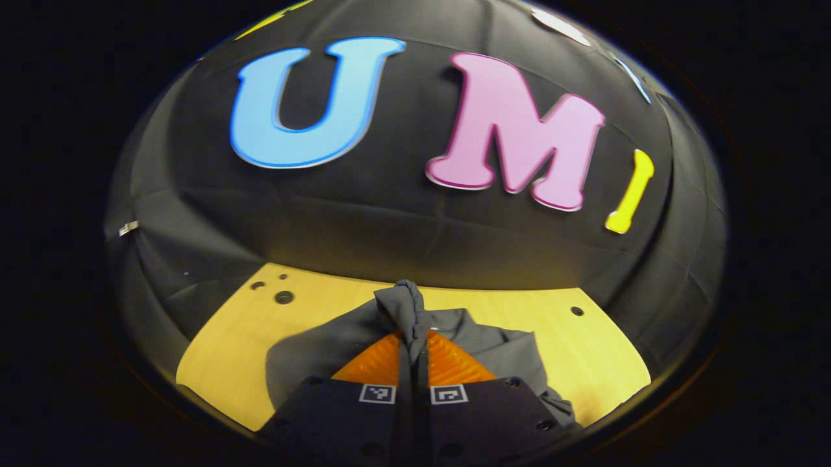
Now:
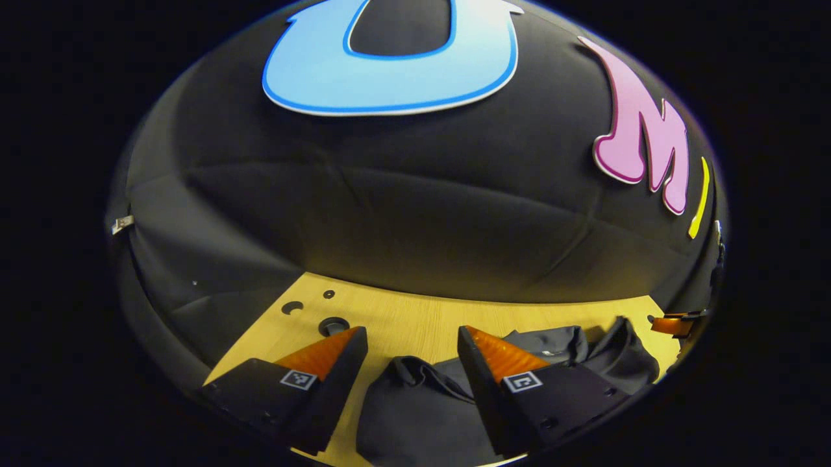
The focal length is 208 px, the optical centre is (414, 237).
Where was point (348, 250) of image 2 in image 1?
[291, 245]
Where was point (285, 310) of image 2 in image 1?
[253, 289]
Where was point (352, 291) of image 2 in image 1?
[299, 275]
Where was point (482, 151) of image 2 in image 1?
[350, 183]
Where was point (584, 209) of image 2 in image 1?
[438, 212]
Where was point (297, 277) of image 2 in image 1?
[260, 267]
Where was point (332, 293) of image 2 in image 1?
[285, 276]
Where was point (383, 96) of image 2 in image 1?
[294, 156]
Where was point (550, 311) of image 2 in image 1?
[452, 295]
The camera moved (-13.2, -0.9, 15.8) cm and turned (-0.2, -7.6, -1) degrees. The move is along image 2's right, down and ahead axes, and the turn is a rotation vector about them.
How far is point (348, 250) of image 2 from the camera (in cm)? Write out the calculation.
Match in image 1: (291, 245)
Lens distortion: too large to triangulate
Estimated depth ≈ 32.7 cm
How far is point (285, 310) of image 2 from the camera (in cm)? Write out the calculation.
Match in image 1: (253, 289)
Lens distortion: too large to triangulate
Estimated depth ≈ 32.5 cm
